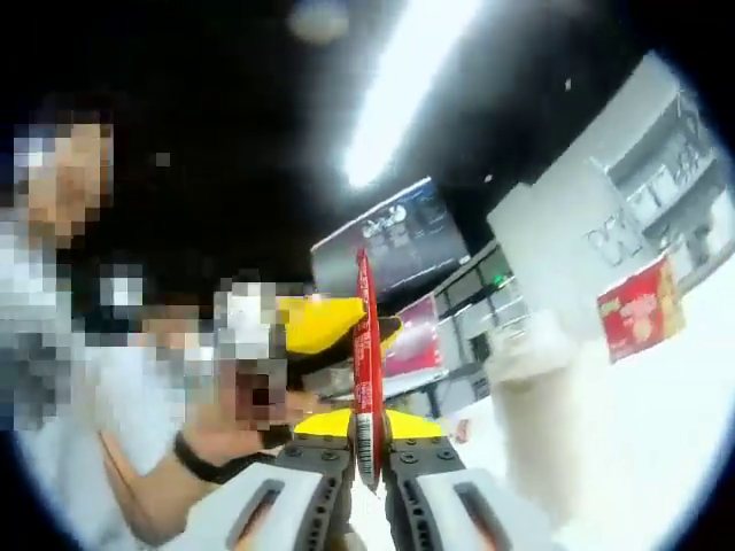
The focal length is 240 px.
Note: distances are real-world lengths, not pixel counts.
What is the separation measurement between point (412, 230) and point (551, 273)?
90.15 inches

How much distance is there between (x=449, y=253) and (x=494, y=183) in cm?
246.2

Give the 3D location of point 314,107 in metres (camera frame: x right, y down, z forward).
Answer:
(-0.424, -1.463, 1.398)

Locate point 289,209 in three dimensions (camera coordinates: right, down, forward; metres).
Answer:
(-0.858, -0.957, 2.401)

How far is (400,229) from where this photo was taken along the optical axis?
2.693 feet

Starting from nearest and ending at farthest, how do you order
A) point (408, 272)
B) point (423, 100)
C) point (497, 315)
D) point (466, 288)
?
point (408, 272)
point (423, 100)
point (497, 315)
point (466, 288)

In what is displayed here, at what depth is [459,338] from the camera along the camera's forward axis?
4.405m

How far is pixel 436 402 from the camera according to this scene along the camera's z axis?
0.781 meters

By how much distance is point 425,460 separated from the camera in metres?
0.067

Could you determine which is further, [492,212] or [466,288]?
[466,288]

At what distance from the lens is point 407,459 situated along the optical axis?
0.068 metres

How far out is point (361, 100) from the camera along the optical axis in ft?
4.596

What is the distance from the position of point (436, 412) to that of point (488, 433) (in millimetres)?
439

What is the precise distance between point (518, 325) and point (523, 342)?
0.014 metres

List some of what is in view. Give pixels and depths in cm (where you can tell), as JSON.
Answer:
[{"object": "blurred cup", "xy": [534, 402], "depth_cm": 11.5}, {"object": "red box", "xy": [637, 310]}]

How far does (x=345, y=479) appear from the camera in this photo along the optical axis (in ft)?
0.198

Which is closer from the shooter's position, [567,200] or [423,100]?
[423,100]

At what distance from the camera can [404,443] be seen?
0.079 metres
